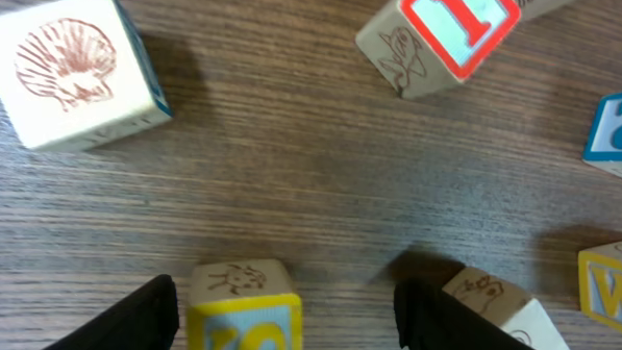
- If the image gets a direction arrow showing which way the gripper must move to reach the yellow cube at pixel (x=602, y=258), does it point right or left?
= right
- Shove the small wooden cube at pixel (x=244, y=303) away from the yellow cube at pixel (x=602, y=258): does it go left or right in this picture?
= left
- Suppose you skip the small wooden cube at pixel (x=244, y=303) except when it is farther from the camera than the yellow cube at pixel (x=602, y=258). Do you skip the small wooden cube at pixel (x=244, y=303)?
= yes
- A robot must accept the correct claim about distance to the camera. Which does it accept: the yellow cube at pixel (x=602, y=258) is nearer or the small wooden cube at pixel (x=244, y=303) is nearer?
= the small wooden cube is nearer
